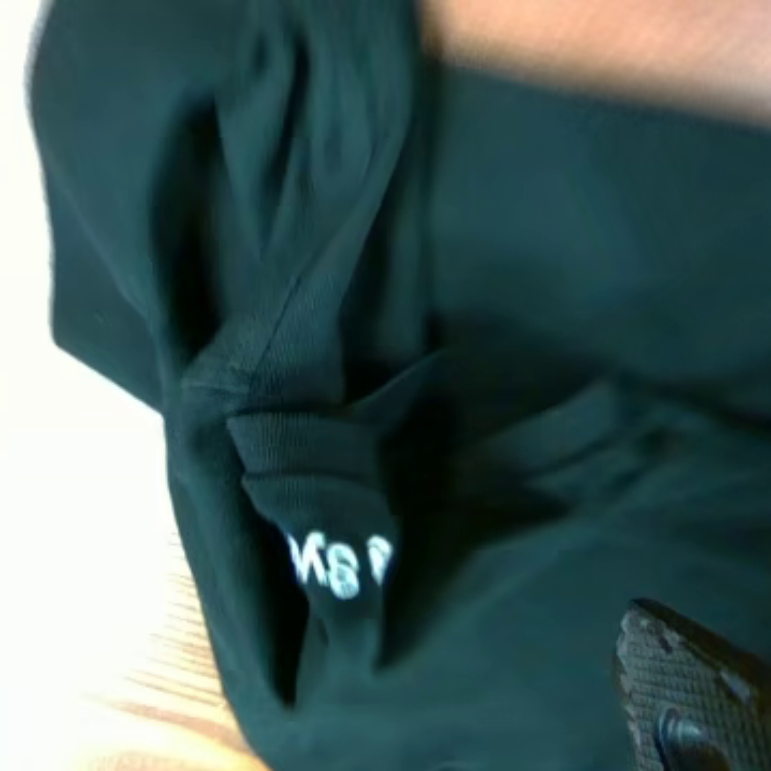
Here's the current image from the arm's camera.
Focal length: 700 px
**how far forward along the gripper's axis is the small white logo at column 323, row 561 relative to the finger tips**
11.4 cm

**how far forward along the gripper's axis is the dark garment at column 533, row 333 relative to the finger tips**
13.3 cm

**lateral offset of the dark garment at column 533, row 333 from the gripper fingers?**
7.8 cm to the right

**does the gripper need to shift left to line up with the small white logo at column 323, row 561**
no

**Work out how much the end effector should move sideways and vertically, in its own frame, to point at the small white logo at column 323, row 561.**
1.3 cm to the right, 8.4 cm down

